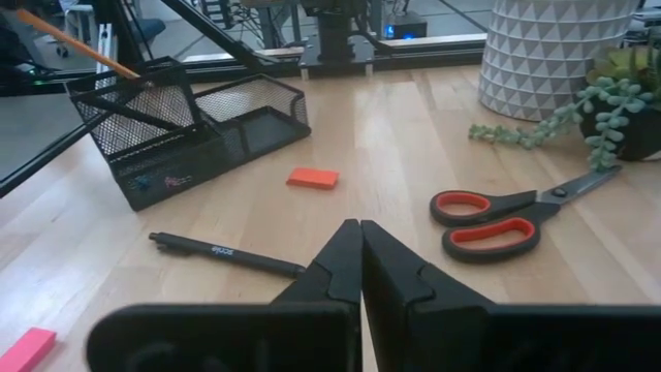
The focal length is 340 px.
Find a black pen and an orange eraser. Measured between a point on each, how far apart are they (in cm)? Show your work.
Black pen: at (176, 244), depth: about 26.2 cm
Orange eraser: at (315, 179), depth: about 31.9 cm
Gap in the image plane: about 11.9 cm
Depth gap = 31.9 - 26.2 = 5.7 cm
Distance = sqrt(gap in the image plane^2 + depth gap^2) = sqrt(11.9^2 + 5.7^2) = 13.2 cm
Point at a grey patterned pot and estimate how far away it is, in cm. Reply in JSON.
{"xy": [547, 36], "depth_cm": 32.9}
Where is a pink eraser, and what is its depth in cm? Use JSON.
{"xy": [24, 355], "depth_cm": 19.9}
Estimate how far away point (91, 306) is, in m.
0.23
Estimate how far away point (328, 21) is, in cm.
52.7
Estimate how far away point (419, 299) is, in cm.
6.0
